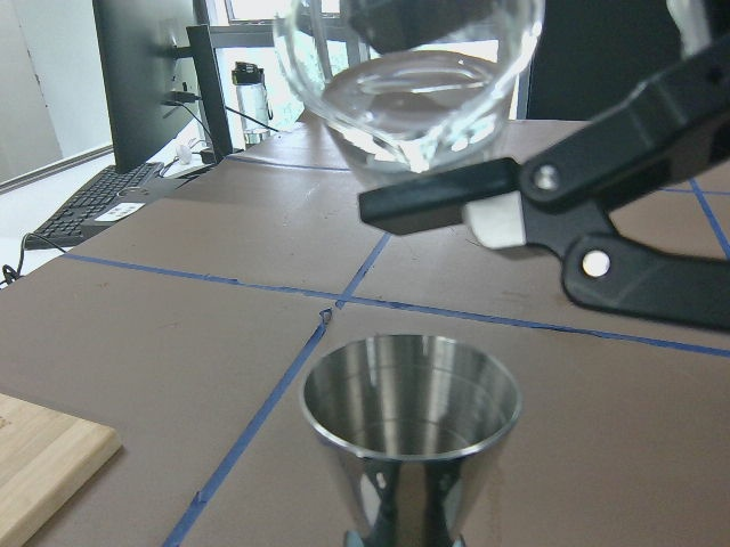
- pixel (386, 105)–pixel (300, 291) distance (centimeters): 47.5
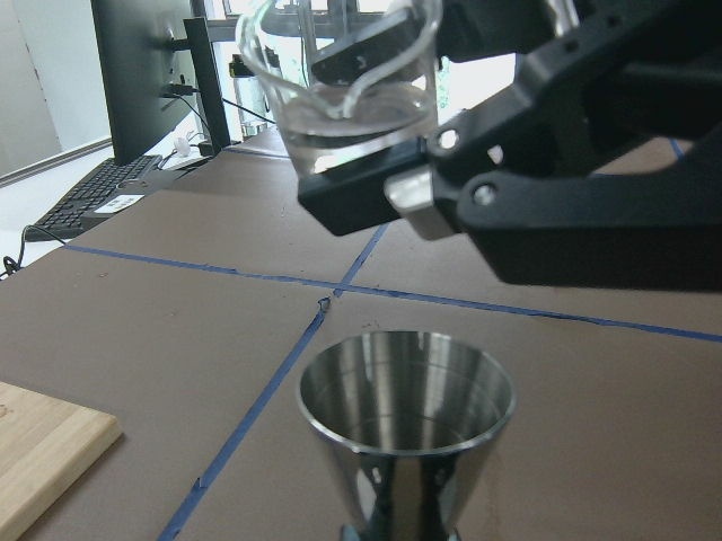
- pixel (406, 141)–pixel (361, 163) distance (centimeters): 1.4
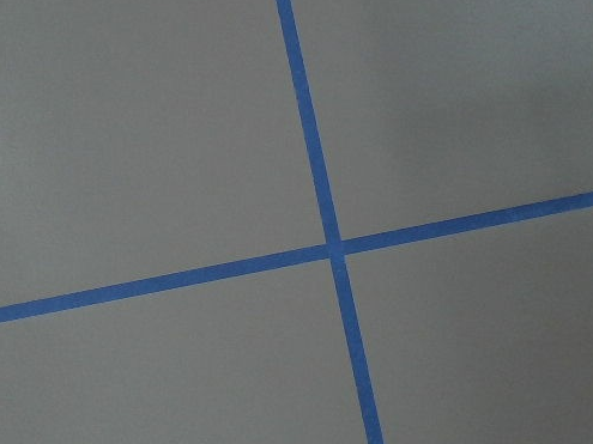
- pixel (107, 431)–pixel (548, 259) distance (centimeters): 31.1
